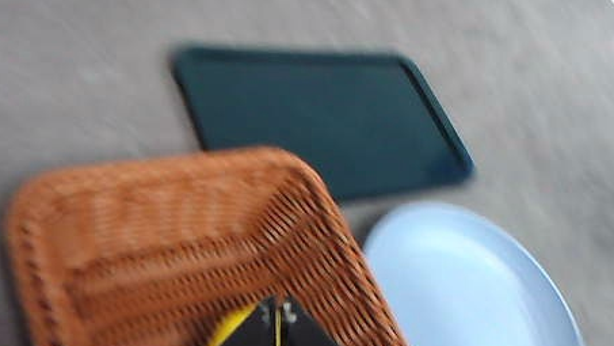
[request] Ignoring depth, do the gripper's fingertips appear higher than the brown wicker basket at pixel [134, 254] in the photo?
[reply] No.
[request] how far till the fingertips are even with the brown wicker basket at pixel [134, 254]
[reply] The brown wicker basket is 22.9 centimeters ahead.
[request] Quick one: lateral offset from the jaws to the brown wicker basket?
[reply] About 8.9 centimeters left, I think.
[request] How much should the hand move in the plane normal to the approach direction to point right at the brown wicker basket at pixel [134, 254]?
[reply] Move 8.9 centimeters left and 9.7 centimeters down.
